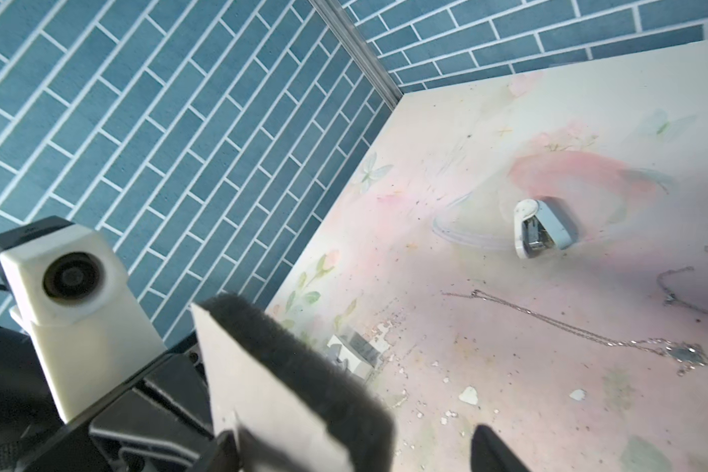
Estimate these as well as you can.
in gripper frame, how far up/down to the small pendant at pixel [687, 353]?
10.2 cm down
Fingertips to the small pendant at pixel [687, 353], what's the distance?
32.1 cm
